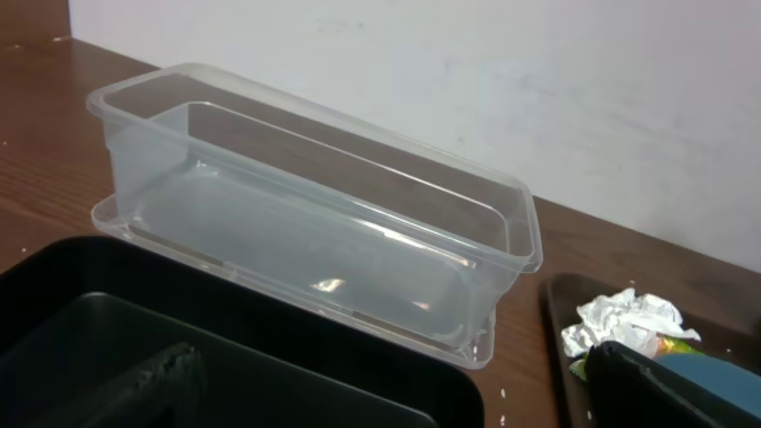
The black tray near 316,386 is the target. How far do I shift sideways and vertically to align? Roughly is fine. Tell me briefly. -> Move 2 in left and 6 in down.
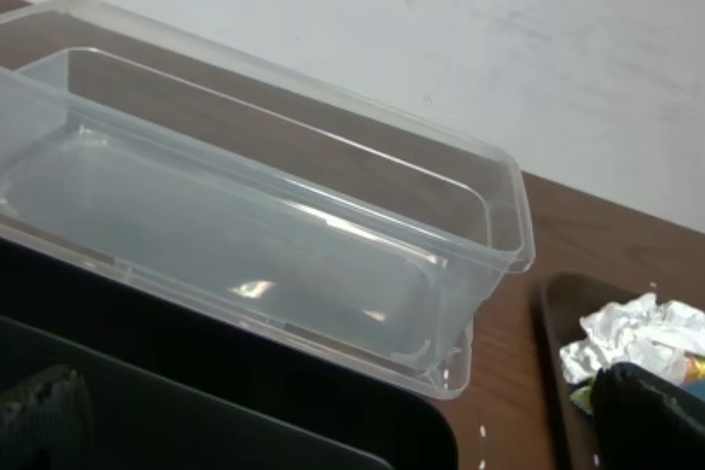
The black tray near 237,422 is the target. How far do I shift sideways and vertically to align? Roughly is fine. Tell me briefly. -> Move 2 in left and 6 in down.
